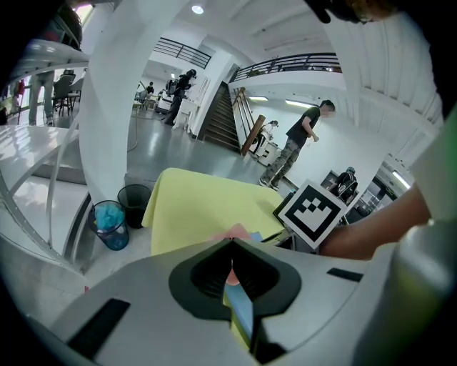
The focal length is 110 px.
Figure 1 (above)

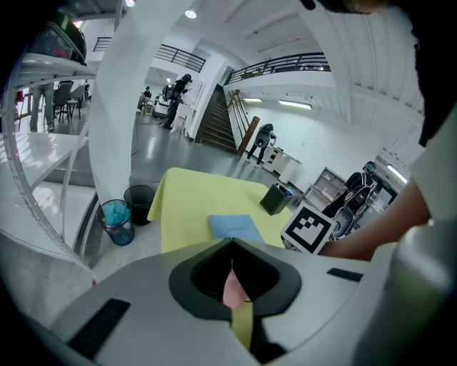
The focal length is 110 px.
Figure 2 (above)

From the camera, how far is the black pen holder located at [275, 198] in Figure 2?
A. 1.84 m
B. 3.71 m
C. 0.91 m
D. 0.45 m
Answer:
D
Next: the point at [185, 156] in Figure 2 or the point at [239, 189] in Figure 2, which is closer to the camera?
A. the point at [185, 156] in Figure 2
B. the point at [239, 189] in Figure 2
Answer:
B
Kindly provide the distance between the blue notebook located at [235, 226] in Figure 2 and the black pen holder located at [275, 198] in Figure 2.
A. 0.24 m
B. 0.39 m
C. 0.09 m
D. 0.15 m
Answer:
A
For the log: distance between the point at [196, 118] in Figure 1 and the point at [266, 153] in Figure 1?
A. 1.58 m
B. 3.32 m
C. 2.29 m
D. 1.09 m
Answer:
C
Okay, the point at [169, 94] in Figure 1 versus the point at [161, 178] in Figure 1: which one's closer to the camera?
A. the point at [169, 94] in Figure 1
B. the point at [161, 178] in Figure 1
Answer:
B
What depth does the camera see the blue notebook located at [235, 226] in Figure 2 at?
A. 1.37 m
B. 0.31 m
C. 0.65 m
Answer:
B
